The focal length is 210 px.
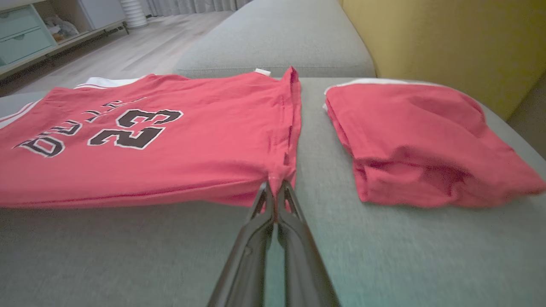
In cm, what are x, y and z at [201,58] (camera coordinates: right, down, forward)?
(-19.0, -29.8, 55.2)

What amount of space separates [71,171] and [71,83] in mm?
1966

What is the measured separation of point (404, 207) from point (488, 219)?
6.6 centimetres

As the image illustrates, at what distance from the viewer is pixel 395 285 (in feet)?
0.439

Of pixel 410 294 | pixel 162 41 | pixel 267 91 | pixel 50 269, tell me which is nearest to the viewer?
pixel 410 294

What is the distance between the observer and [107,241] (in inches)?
6.36

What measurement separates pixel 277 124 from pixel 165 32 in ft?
9.489

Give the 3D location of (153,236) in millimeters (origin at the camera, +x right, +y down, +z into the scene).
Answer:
(-94, 51, 162)

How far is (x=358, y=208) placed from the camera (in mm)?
170

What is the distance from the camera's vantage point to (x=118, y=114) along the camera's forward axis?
0.247 m

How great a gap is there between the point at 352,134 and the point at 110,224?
22.3 centimetres

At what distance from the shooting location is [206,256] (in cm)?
15.1

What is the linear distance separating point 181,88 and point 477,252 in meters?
0.368

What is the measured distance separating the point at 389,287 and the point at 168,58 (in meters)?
2.060

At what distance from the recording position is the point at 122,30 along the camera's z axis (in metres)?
2.633

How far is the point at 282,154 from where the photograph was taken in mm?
174

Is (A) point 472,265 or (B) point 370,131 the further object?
(B) point 370,131

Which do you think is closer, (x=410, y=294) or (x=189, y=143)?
(x=410, y=294)

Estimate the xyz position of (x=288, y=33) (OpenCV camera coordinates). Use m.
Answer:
(0.044, -0.399, 0.603)

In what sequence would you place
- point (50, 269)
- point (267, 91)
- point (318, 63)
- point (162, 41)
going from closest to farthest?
1. point (50, 269)
2. point (267, 91)
3. point (318, 63)
4. point (162, 41)

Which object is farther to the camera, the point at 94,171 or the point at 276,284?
the point at 94,171

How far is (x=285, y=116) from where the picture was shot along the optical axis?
0.738 feet

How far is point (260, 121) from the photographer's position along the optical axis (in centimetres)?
22.2
